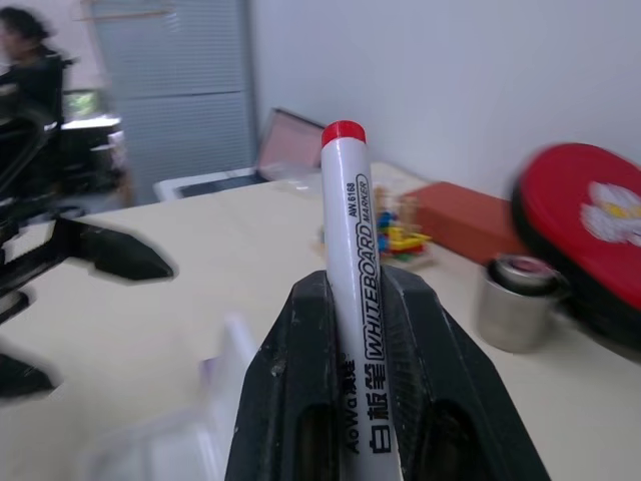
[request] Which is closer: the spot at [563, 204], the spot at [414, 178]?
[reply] the spot at [563, 204]
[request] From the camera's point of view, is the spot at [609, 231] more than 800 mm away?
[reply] no
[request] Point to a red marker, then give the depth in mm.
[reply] [353, 271], 91 mm
